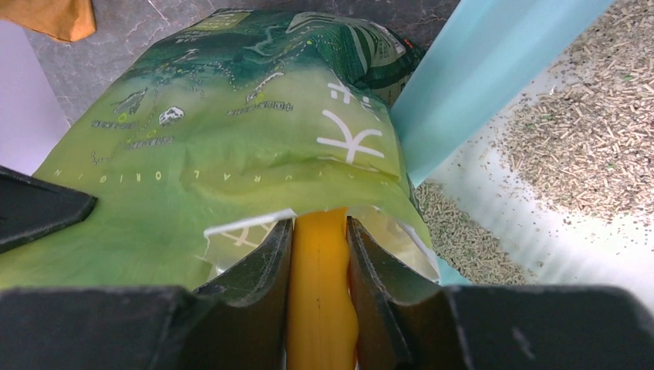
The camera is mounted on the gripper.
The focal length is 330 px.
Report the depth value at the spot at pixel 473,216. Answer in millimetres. The camera is 327 millimetres from the spot at pixel 473,216.
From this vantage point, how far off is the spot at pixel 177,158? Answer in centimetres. 15.4 centimetres or so.
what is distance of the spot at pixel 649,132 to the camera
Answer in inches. Close to 8.8 inches.
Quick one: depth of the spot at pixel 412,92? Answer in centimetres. 18.6 centimetres from the camera.
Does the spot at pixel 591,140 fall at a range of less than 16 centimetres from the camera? no
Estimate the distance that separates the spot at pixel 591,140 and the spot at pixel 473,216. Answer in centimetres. Approximately 11.8 centimetres.
